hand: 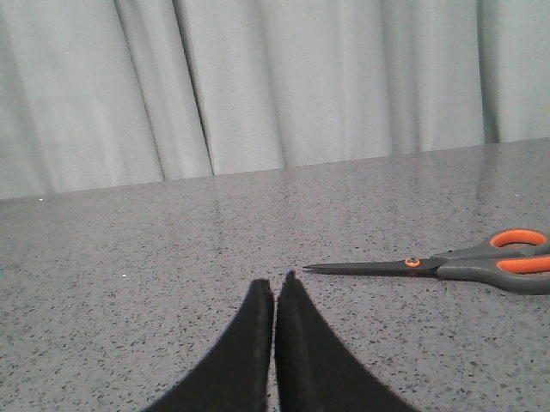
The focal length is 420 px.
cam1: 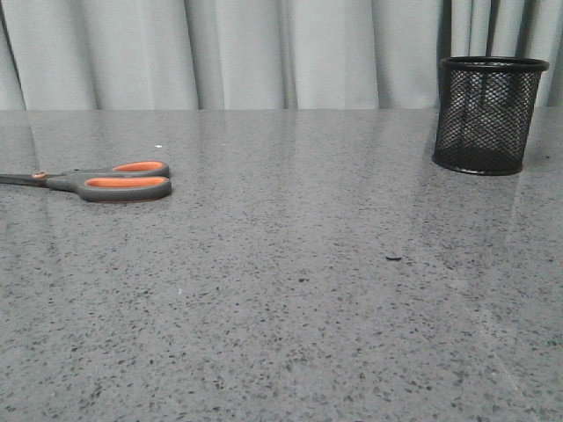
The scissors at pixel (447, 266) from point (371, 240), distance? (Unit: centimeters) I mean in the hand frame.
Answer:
Roughly 8 cm
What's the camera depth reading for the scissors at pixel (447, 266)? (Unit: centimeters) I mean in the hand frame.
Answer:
Roughly 30 cm
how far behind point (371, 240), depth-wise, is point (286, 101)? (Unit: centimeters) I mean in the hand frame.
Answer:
Roughly 23 cm
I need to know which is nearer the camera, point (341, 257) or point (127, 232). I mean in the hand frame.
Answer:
Point (341, 257)
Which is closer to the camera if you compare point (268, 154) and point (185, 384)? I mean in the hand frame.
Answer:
Point (185, 384)
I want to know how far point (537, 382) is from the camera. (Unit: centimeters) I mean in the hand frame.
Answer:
Roughly 21 cm
